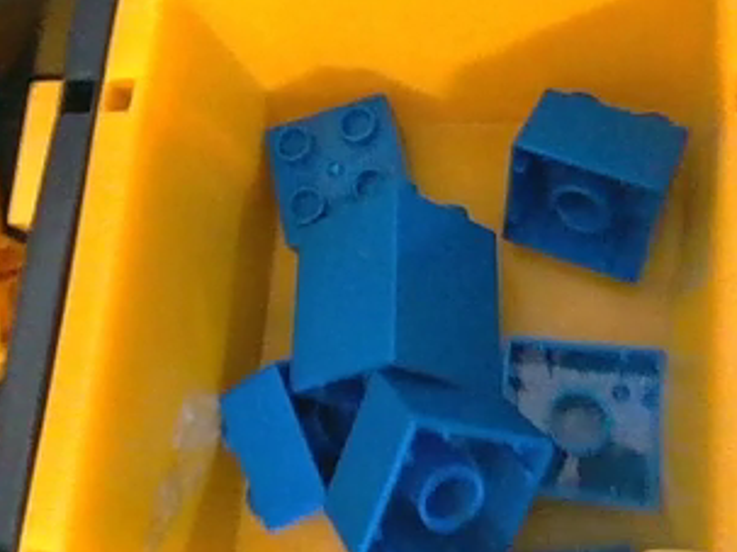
Which one is less deep in the scene, pixel (665, 385) or pixel (723, 210)?
Pixel (723, 210).
How much distance separates the camera from the blue bricks seen at (400, 314) in cm? Roughly is fine. Say it as you would aloud.
Nineteen centimetres.
40 centimetres — is pixel (723, 156) closer than that to the camera? True or false?
True.
Tell me how far into the scene pixel (122, 297) sits, measured from the camera. Give it in cm. Roughly is fine. Say it as you would aloud.
Seventeen centimetres.
Let me know whether pixel (611, 339) is farther from the camera than 10 centimetres. True or false?
True.
does pixel (504, 88) sit closer to the lens than pixel (166, 239) does
True or false?
False.
Using depth, how far is pixel (166, 239) from pixel (122, 297) in cm? Roughly is fine. Say it as you would aloud.
Two centimetres.
